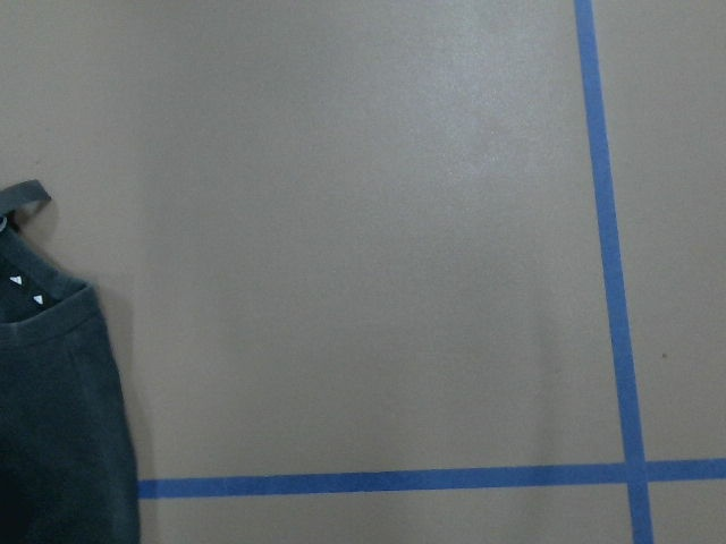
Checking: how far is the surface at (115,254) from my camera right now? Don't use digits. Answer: thirty centimetres
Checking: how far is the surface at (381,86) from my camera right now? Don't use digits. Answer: thirty centimetres
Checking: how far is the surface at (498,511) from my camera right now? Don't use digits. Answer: twenty-six centimetres
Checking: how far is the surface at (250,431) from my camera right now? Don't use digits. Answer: twenty-eight centimetres
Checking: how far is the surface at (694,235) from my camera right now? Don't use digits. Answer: twenty-eight centimetres
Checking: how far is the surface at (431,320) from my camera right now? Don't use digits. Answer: twenty-eight centimetres
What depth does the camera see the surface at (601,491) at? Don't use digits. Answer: twenty-six centimetres
